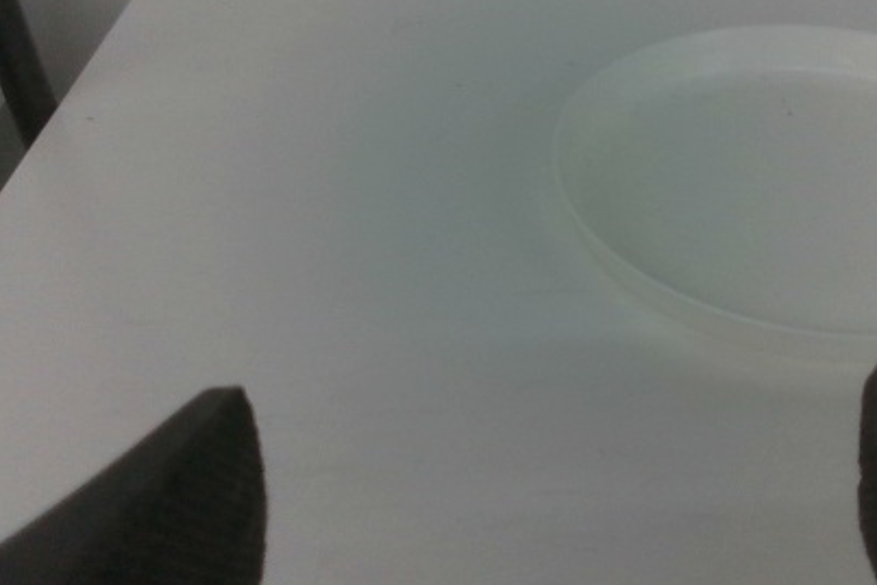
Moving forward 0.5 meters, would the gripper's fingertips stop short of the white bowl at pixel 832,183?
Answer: no
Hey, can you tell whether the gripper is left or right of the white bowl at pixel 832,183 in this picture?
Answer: left
